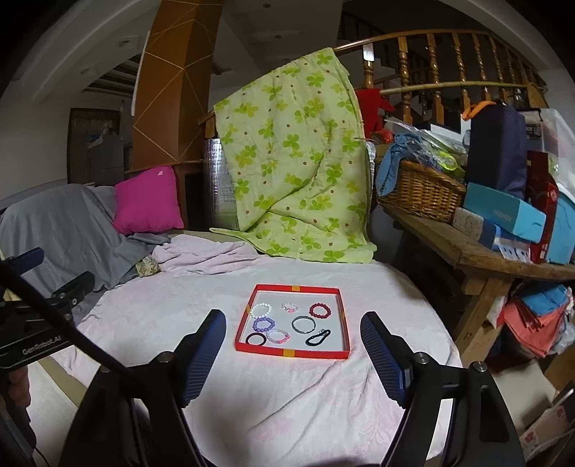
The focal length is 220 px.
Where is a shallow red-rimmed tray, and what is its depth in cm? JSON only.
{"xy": [336, 344], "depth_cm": 49.8}
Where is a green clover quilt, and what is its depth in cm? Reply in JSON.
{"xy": [290, 130], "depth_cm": 104.0}
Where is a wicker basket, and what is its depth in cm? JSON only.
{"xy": [424, 192], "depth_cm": 73.2}
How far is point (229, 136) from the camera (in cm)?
108.8
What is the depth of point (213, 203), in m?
1.304
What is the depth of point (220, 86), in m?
3.156
